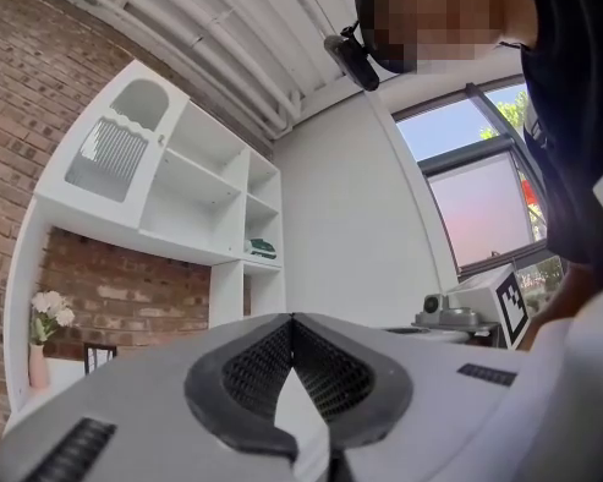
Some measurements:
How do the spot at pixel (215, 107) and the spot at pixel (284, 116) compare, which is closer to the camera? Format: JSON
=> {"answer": "spot at pixel (215, 107)"}
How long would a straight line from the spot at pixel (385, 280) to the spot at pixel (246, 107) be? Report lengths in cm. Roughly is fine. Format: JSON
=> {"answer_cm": 170}
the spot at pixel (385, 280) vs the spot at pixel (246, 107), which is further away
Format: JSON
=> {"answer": "spot at pixel (246, 107)"}
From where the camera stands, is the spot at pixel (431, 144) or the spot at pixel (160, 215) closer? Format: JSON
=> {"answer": "spot at pixel (160, 215)"}
